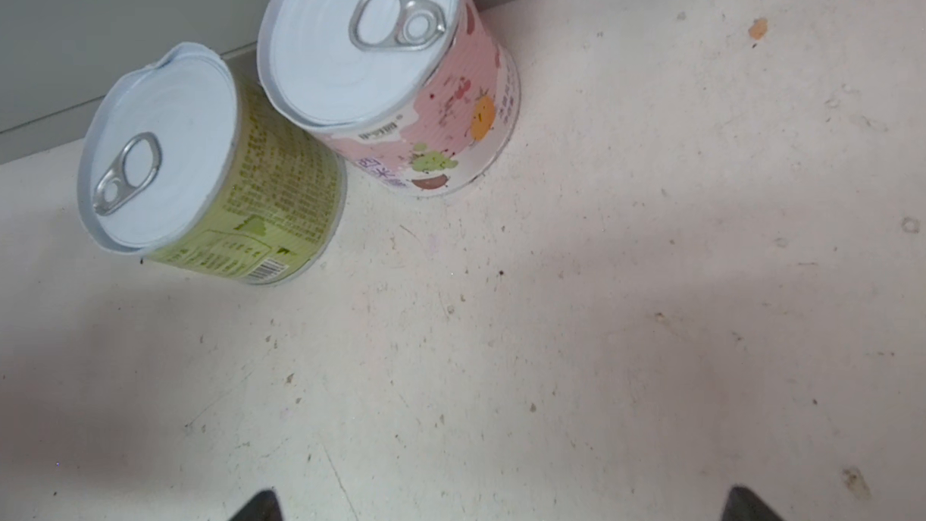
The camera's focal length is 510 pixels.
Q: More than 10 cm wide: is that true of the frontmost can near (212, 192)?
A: no
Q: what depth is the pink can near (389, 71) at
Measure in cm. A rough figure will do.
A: I'd estimate 15 cm.
